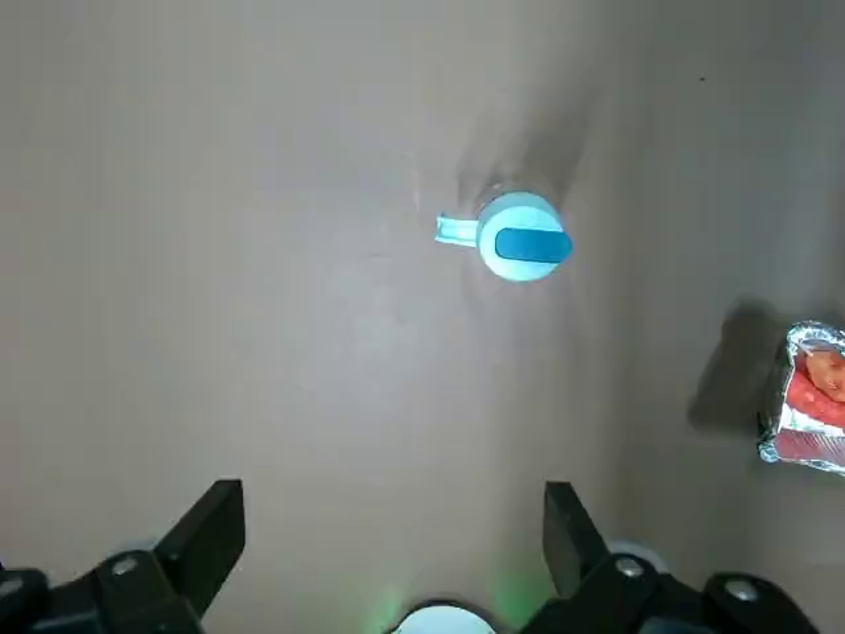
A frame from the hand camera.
> Checking: how far is the light-blue cap located at 524,238 from my camera right now? Reply in plain English.
Roughly 356 millimeters.
> sideways and vertical correction to aim the gripper at the light-blue cap located at 524,238? Reply in plain English.
Move the gripper 74 millimeters to the right and 84 millimeters up.
